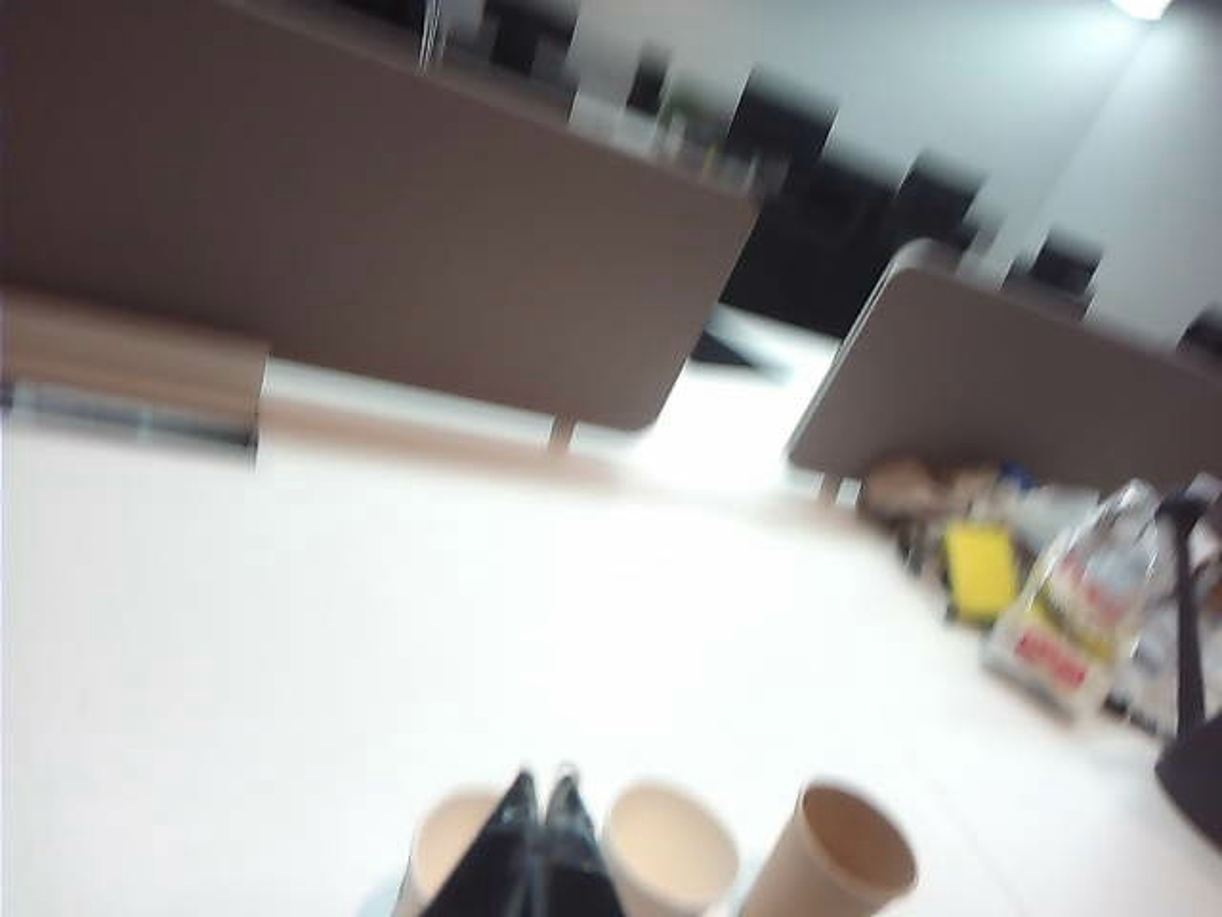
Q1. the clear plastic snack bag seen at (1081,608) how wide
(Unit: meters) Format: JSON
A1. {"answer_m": 0.129}

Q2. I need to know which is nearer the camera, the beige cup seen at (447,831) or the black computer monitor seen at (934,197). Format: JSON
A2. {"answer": "beige cup"}

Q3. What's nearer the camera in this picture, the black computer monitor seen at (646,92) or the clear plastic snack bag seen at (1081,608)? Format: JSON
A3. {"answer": "clear plastic snack bag"}

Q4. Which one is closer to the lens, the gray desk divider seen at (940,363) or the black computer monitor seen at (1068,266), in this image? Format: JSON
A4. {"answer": "gray desk divider"}

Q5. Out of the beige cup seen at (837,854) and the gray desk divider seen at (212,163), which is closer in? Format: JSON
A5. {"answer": "beige cup"}

